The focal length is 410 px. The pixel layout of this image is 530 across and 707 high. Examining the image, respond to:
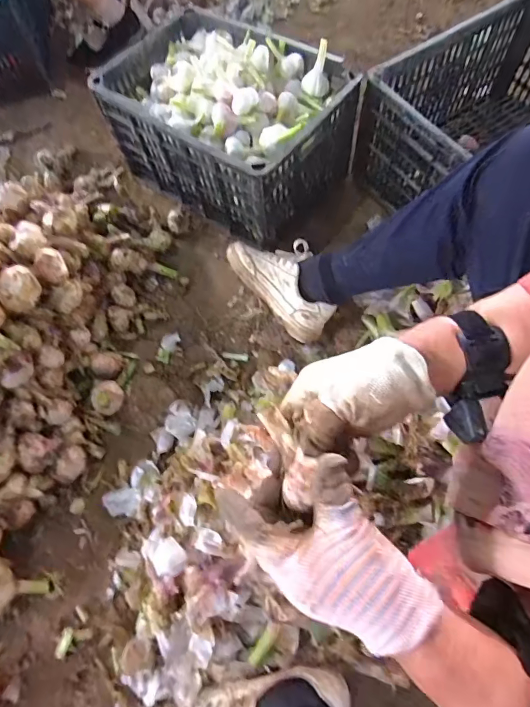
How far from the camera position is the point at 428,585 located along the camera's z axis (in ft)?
0.916

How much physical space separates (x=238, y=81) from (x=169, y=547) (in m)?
0.770

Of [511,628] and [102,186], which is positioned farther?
[102,186]

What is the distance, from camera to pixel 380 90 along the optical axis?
72.5 cm

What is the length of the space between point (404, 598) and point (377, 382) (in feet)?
0.473

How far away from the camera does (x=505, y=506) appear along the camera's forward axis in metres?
0.311

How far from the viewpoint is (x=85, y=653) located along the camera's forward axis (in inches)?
23.12

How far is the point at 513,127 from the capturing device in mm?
978

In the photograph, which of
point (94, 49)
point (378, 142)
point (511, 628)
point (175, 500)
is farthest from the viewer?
point (94, 49)

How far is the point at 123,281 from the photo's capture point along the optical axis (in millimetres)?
799

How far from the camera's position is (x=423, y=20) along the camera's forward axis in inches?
45.73

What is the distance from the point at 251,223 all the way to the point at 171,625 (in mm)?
661

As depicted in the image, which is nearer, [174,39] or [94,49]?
[174,39]

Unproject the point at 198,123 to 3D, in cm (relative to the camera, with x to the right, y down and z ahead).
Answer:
(-12.0, -41.0, 71.7)

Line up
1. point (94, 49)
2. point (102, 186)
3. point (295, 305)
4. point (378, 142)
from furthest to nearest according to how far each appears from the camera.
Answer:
point (94, 49), point (102, 186), point (378, 142), point (295, 305)

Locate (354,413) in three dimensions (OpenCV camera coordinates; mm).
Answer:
(68, 45, 316)

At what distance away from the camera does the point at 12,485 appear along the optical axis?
621 mm

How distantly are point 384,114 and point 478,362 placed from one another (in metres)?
0.633

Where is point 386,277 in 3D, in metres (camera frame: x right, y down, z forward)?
(0.187, -0.119, 0.635)

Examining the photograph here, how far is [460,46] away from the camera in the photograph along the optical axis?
0.806m

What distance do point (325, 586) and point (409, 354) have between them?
0.590ft

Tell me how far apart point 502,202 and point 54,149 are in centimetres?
100.8
